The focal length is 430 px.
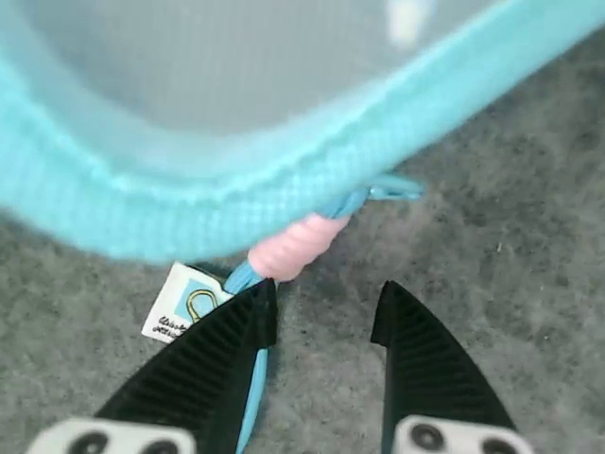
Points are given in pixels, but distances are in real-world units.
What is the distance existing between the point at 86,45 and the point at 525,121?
0.127 meters

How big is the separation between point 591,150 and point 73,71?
154 mm

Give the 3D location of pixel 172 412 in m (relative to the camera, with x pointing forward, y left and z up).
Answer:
(0.082, 0.026, -0.036)

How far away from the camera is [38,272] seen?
14.1 centimetres

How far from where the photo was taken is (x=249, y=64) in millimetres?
123

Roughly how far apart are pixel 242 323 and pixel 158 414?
3.4 centimetres

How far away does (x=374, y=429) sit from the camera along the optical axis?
0.161 metres

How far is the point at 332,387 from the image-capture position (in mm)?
155

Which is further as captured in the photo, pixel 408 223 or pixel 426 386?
pixel 408 223

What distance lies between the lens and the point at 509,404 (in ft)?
0.516

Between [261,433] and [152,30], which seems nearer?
[152,30]

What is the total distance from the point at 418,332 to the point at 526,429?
0.090 m

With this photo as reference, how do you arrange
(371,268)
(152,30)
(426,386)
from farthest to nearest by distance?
1. (371,268)
2. (152,30)
3. (426,386)

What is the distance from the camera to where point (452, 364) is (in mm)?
97

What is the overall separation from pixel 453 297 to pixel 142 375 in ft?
0.330

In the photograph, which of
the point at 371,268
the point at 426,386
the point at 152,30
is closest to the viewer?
the point at 426,386

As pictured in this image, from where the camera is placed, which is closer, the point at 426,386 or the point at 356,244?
the point at 426,386

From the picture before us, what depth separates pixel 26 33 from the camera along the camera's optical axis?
0.116 metres

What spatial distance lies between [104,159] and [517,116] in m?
0.121

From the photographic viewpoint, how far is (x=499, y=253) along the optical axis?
0.140 meters

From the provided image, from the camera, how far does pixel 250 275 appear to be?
0.455ft

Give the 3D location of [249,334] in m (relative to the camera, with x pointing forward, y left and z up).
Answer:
(0.110, 0.016, -0.027)

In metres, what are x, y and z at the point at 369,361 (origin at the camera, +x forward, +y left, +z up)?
(0.152, -0.021, -0.048)
